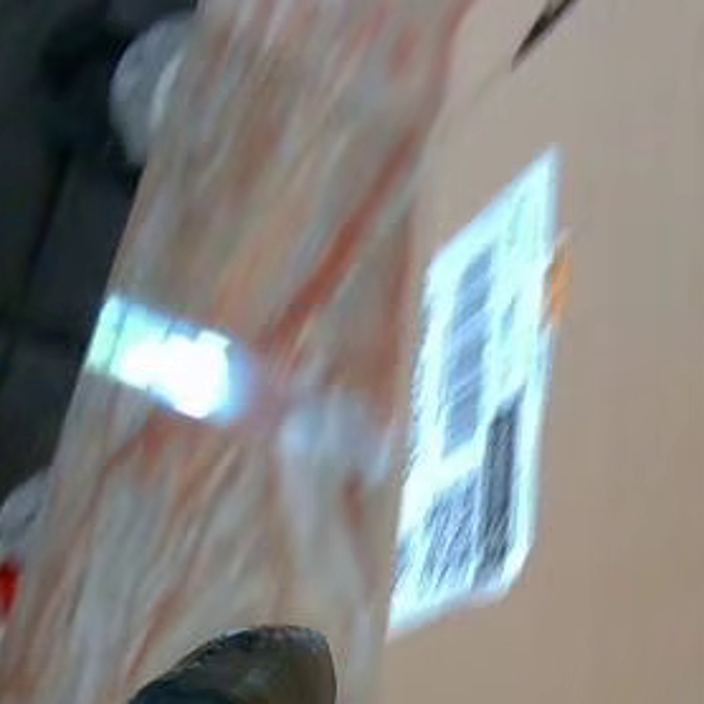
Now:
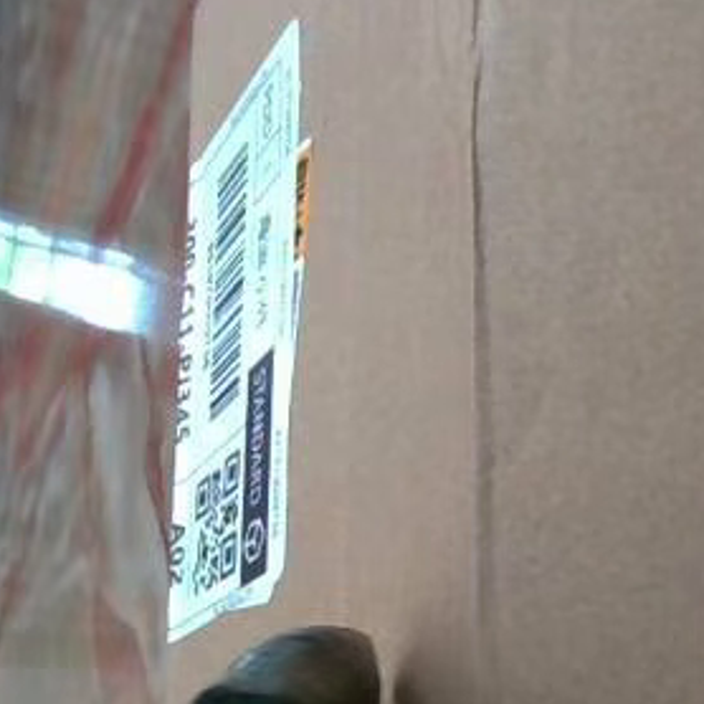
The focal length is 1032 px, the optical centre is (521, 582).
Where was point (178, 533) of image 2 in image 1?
[378, 551]
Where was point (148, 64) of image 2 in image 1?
[361, 177]
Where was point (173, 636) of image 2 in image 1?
[368, 635]
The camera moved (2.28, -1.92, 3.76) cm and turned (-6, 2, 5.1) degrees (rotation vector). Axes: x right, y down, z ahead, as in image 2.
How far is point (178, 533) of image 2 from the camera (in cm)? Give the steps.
Match in image 1: (378, 551)
Lens distortion: small
Without the rotation = (378, 551) rotated by (6, -2, -5.1) degrees = (333, 456)
Parallax in x = 333 - 178 = 155 px
Pixels from centre = 333 - 521 = -188 px
Depth = (focal length * move right - pixels from centre * move ahead) / parallax = (1032 * 2.28 - (-188) * 3.76) / 155 = (2352.96 - (-706.88)) / 155 = 3059.84 / 155 = 19.7 cm
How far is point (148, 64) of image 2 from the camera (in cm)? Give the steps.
Match in image 1: (361, 177)
Lens distortion: small
Without the rotation = (361, 177) rotated by (6, -2, -5.1) degrees = (273, 62)
Parallax in x = 273 - 148 = 125 px
Pixels from centre = 273 - 521 = -248 px
Depth = (focal length * move right - pixels from centre * move ahead) / parallax = (1032 * 2.28 - (-248) * 3.76) / 125 = (2352.96 - (-932.48)) / 125 = 3285.44 / 125 = 26.3 cm
